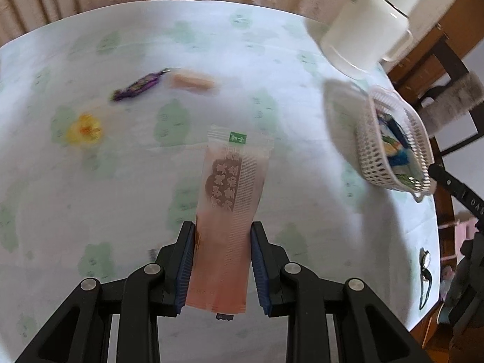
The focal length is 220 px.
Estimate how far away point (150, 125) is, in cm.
24.5
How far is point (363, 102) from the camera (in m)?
0.33
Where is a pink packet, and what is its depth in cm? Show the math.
Position in the image: (236, 158)
Edge pixels: (196, 216), (250, 224)
Span in pixels = √((250 − 196)² + (224 − 216)²) = 55 px
True span ≈ 2.9 cm
Depth = focal length × true span ÷ span in pixels = 220 × 2.9 ÷ 55 = 11.6 cm
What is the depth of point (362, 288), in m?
0.06
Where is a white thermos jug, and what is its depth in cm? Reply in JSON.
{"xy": [370, 28], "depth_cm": 23.8}
